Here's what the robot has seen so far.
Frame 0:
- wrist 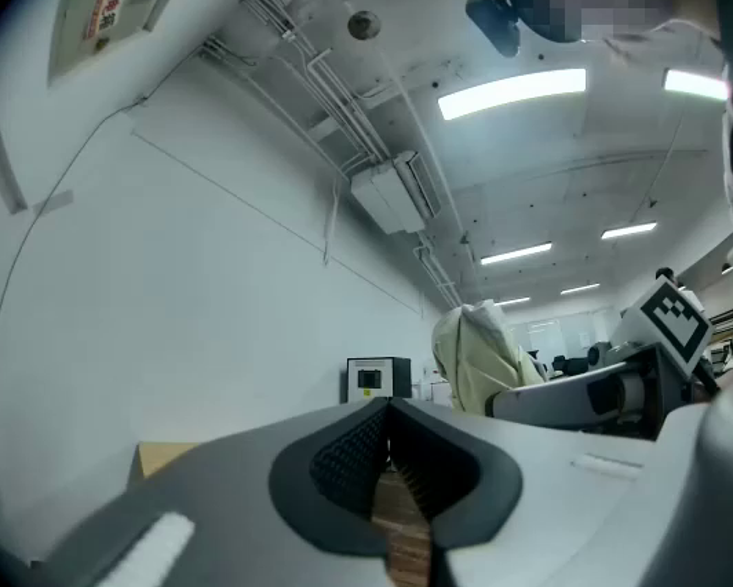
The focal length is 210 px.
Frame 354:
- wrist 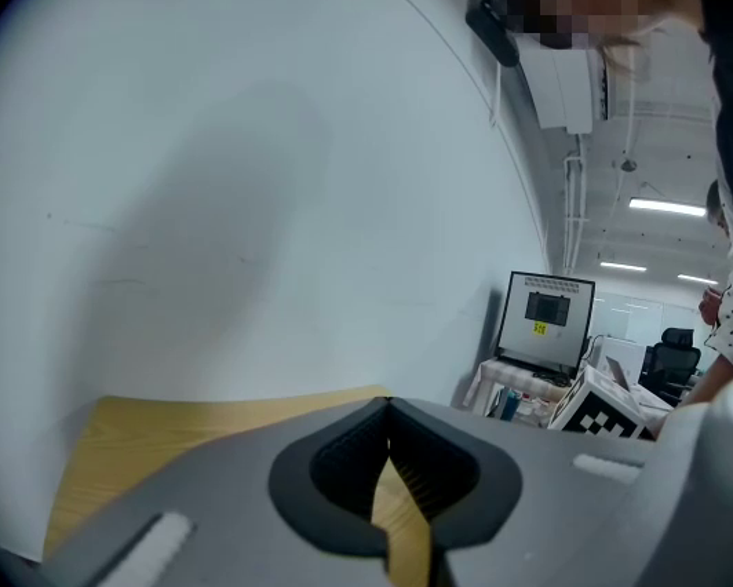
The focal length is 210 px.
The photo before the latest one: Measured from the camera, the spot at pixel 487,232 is 12 feet away.
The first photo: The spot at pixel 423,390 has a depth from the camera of 6 feet.
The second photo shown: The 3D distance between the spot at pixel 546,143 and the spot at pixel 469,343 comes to 10 feet.
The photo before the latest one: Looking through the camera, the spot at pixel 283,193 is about 5 feet away.
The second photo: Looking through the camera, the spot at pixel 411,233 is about 2 feet away.
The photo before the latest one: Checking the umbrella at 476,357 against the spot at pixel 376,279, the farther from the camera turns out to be the spot at pixel 376,279.
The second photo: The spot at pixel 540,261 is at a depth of 8 feet.
